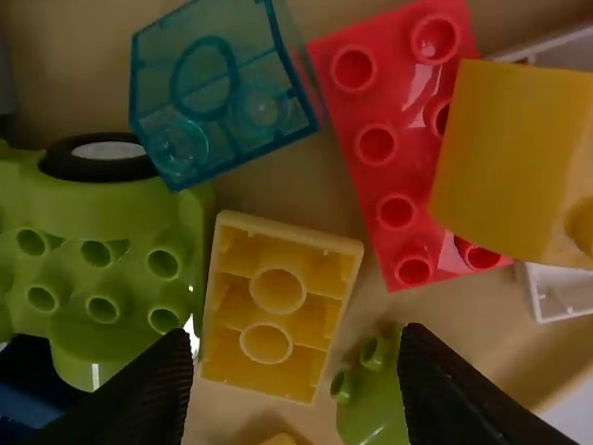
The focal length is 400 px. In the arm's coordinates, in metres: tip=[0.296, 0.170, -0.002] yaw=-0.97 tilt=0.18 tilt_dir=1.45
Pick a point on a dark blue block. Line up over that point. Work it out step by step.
Dark blue block: pixel (21, 376)
Where the gripper would land: (297, 348)
Gap right in the picture ≈ -0.069 m
Gap up in the picture ≈ -0.009 m
Picture right, in the arm's axes = (cos(yaw), sin(yaw)) = (cos(-0.97), sin(-0.97)) = (0.565, -0.825)
Picture up, in the arm's axes = (-sin(yaw), cos(yaw)) = (0.825, 0.565)
Move = gap right × picture right + gap up × picture up = -0.069 × (0.565, -0.825) + (-0.009) × (0.825, 0.565) = (-0.046, 0.052) m
Target = tip + move = (0.296, 0.170) + (-0.046, 0.052) = (0.250, 0.222) m
Length of the move = √((-0.046)² + 0.052²) = 0.069 m
Lined up before the move (within 0.02 m)? 0.069 ≥ 0.02, so no
